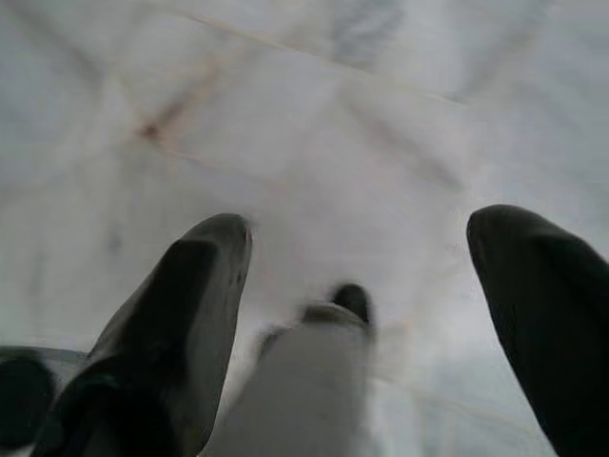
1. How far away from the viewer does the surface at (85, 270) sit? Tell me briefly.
78.5 cm or so.
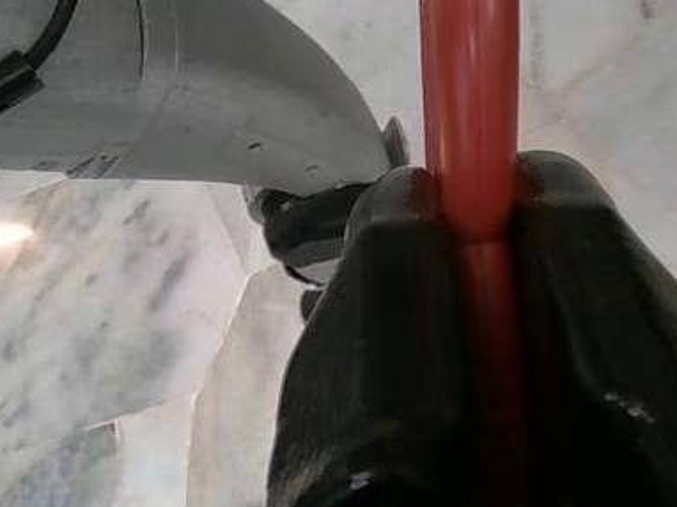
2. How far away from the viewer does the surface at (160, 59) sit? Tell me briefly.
24.5 cm or so.
